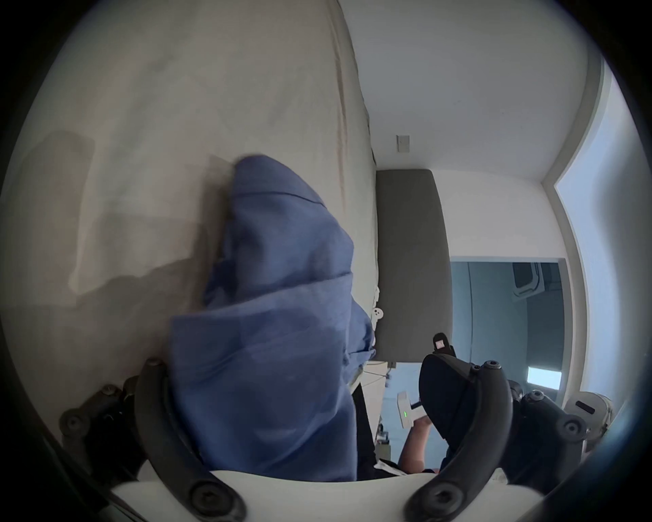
Q: What's the range from the camera to the point at column 377, row 158 (meters)?
A: approximately 1.45 m
Q: Estimate how far from the lens the point at column 429, row 170 is. [meters]
A: approximately 1.37 m
Q: How far are the point at column 469, row 306 and the point at column 377, row 158 from each other (meters)?
A: approximately 3.83 m
Q: Estimate the distance from the camera to the point at column 406, row 261. [meters]
A: approximately 1.18 m
Q: please estimate depth for the point at column 382, row 107
[meters]
A: approximately 1.00 m
